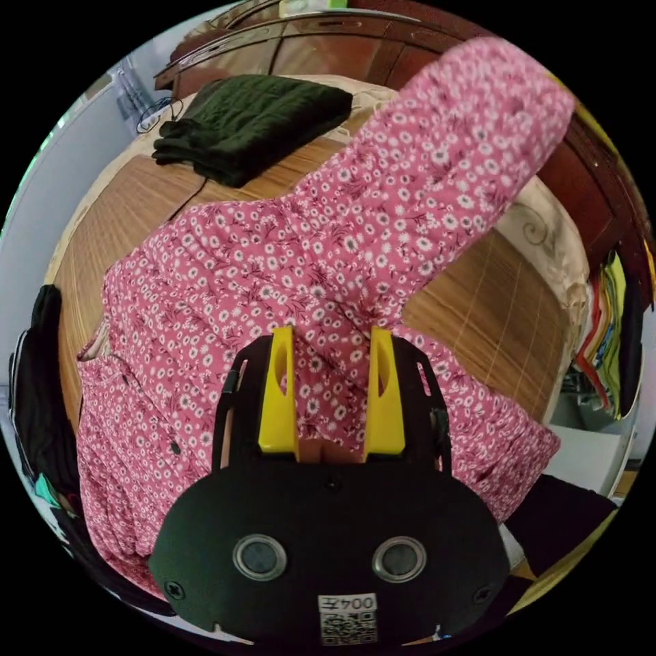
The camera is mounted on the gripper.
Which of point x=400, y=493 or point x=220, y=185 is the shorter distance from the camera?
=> point x=400, y=493
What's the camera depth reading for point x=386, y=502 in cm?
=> 4.0
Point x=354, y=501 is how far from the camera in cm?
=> 4.1
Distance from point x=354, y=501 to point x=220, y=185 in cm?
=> 42.8
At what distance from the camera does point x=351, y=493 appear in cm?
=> 4.3
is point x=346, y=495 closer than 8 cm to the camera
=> yes
